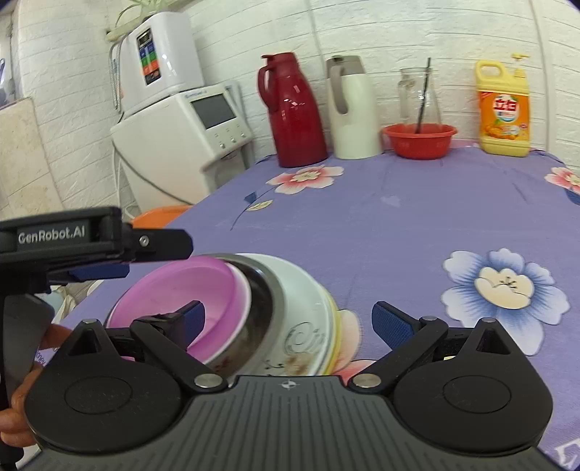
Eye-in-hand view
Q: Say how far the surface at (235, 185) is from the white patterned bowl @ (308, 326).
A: The white patterned bowl @ (308, 326) lies at a distance from the surface at (235, 185) of about 498 mm.
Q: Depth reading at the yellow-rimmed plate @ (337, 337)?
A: The z-distance from the camera to the yellow-rimmed plate @ (337, 337) is 178 mm.
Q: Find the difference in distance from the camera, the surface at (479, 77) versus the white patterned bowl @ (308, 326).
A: Along the viewing axis, the surface at (479, 77) lies beyond the white patterned bowl @ (308, 326) by 257 mm.
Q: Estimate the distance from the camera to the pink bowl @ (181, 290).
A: The camera is separated from the pink bowl @ (181, 290) by 185 mm.
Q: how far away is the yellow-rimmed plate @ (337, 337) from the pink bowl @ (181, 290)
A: The real-world distance between the pink bowl @ (181, 290) and the yellow-rimmed plate @ (337, 337) is approximately 117 mm.
